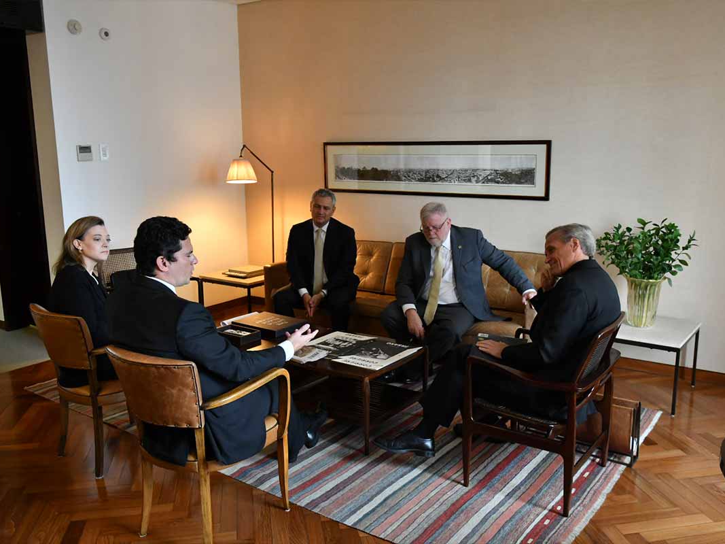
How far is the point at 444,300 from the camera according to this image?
453 centimetres

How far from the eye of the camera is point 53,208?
517 cm

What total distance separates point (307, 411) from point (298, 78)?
12.0 feet

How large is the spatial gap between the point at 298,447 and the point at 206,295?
359cm

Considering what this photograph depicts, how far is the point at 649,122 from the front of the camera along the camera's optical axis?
4.48 metres

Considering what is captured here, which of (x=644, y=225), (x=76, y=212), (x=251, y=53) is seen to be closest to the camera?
(x=644, y=225)

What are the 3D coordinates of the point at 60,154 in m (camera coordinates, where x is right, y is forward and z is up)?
(-2.38, 5.05, 0.92)

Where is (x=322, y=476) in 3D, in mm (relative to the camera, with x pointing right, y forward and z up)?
(-205, 3276, -1044)

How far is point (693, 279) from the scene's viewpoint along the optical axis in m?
4.51

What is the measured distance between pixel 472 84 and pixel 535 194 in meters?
1.02

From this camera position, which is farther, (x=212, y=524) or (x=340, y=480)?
(x=340, y=480)

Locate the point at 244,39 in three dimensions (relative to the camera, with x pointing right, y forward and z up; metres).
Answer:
(-1.19, 6.43, 2.33)

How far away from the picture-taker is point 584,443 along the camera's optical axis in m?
3.36

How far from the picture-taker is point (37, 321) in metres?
3.27

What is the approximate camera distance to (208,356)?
8.30ft

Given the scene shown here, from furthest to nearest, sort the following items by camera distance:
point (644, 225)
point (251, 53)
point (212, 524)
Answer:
point (251, 53)
point (644, 225)
point (212, 524)

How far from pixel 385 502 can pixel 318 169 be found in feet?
12.5

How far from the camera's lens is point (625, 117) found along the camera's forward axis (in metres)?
4.55

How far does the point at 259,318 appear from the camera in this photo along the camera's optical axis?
4256 mm

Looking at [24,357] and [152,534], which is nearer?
[152,534]

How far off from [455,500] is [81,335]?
198 centimetres

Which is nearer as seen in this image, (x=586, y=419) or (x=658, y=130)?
(x=586, y=419)

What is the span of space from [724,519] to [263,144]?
5.08m
